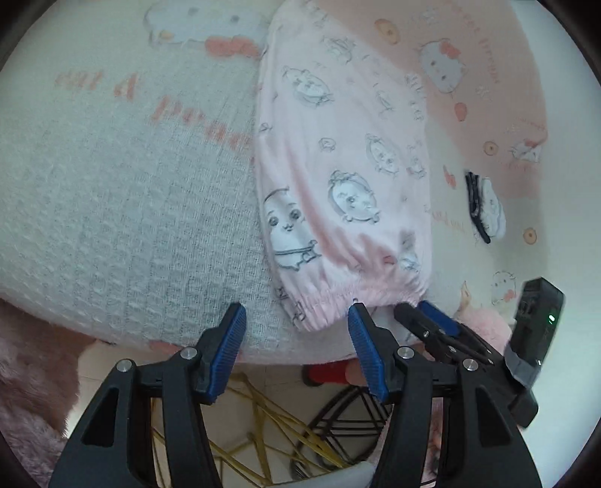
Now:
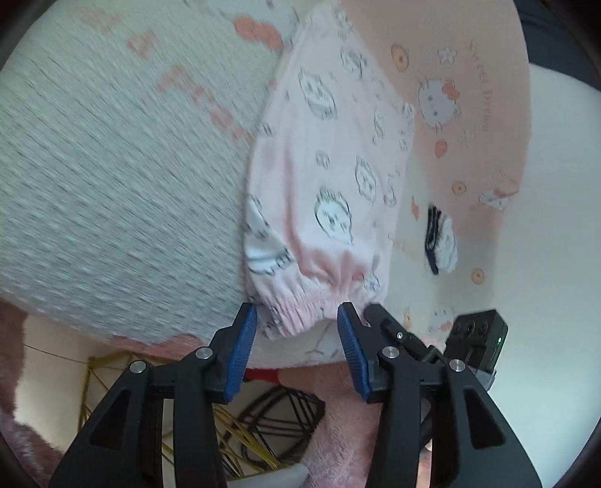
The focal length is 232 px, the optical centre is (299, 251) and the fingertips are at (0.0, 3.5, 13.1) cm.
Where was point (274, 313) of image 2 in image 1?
[298, 308]
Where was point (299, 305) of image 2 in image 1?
[323, 300]
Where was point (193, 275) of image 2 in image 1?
[216, 275]
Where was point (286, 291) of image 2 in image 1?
[309, 286]
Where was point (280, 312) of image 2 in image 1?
[304, 307]
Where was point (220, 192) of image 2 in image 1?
[228, 193]
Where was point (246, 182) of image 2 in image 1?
[254, 180]
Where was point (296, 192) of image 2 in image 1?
[305, 180]
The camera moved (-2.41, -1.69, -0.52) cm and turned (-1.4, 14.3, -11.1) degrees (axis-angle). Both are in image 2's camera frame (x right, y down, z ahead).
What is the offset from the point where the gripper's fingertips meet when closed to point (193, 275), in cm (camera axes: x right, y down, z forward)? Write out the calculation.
In image 1: (216, 275)
Lens distortion: small
Corrected for the turn = (216, 275) rotated by (1.4, -14.3, 11.1) degrees = (140, 247)
Disparity in x = 140 − 193 = -53 px
Pixels from centre = 140 − 299 = -159 px
Depth = (focal length × move right − pixels from centre × move ahead) ÷ disparity = (232 × (-2.41) − (-159) × (-0.52)) ÷ (-53) = (-559.12 − 82.68) ÷ (-53) = -641.8 ÷ (-53) = 12.1 cm
Right of the camera ≈ -6.0 cm
Down from the camera ≈ 1.4 cm
Offset = (right, down, depth) − fingertips = (-6.0, 1.4, 12.1) − (0.0, 3.5, 13.1) = (-6.0, -2.1, -1.0) cm
Would closing now pinch that exact spot? no
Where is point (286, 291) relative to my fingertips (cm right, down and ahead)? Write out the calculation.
In image 1: (309, 286)
Lens distortion: small
Corrected for the turn = (309, 286) rotated by (1.4, -14.3, 11.1) degrees = (244, 277)
Disparity in x = 244 − 286 = -42 px
Pixels from centre = 244 − 299 = -55 px
Depth = (focal length × move right − pixels from centre × move ahead) ÷ disparity = (232 × (-2.41) − (-55) × (-0.52)) ÷ (-42) = (-559.12 − 28.6) ÷ (-42) = -587.72 ÷ (-42) = 14.0 cm
Right of the camera = (x − centre x) × depth ÷ focal length = (286 − 299) × 14.0 ÷ 232 = -0.8 cm
Down from the camera = (y − centre y) × depth ÷ focal length = (291 − 251) × 14.0 ÷ 232 = 2.4 cm
Offset = (right, down, depth) − fingertips = (-0.8, 2.4, 14.0) − (0.0, 3.5, 13.1) = (-0.8, -1.1, 0.9) cm
Would closing now pinch that exact spot? maybe
